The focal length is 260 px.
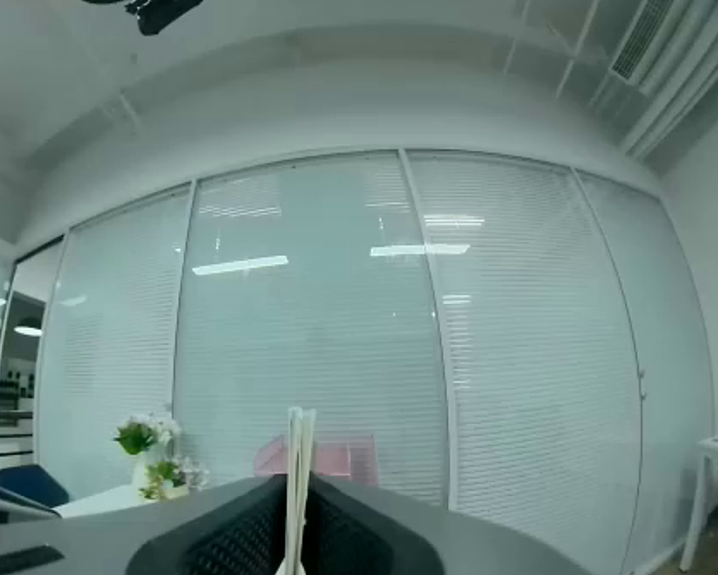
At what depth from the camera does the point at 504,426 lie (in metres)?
0.846

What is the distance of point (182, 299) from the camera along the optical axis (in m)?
0.996

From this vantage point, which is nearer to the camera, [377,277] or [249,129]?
[377,277]

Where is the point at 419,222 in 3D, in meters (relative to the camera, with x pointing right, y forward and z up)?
(0.273, 1.187, 0.291)

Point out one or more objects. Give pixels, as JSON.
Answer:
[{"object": "notebook", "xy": [298, 476]}]

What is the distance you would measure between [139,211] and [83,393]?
1.134 metres

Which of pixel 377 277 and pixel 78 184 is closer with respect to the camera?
pixel 377 277

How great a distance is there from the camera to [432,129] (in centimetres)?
148.4

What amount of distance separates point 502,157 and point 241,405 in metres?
1.844

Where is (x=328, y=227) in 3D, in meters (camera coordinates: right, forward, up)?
(-0.128, 1.161, 0.269)

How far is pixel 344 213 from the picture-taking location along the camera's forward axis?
119.4 cm

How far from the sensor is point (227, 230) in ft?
3.781

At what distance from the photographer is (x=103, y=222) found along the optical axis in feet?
4.033

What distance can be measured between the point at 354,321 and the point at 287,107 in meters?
1.537

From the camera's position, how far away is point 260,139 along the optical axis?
1.428 metres

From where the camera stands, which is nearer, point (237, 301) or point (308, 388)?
point (308, 388)

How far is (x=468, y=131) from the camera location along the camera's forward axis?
1504 millimetres

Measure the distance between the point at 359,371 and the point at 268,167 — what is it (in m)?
1.159
